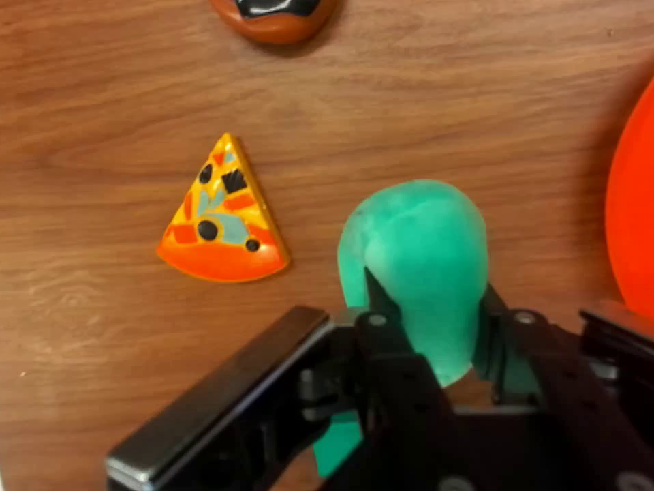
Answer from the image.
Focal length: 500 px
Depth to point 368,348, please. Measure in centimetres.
Roughly 11.1cm.

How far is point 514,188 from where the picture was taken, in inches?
8.8in.

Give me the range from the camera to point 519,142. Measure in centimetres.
22.1cm or so.

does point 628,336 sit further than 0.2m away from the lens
Nope.

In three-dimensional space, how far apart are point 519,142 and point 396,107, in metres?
Somewhere around 0.057m.

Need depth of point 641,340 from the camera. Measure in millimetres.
Maybe 115mm.

